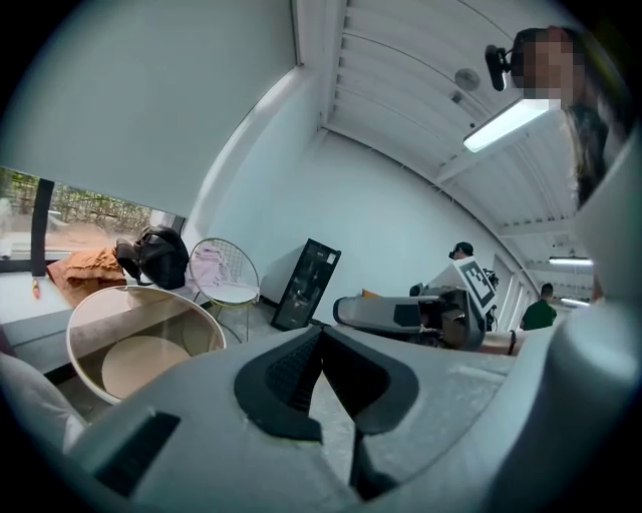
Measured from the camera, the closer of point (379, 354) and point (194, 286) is point (379, 354).
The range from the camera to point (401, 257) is 211.2 centimeters.
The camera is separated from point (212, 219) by 91.8 centimeters.
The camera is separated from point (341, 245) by 205.0 centimeters.
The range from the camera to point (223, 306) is 76.4 centimeters.
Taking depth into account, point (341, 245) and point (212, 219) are 154.5 centimeters apart.
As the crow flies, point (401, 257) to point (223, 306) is 224.4 centimeters.
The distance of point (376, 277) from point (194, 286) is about 205.8 centimeters.
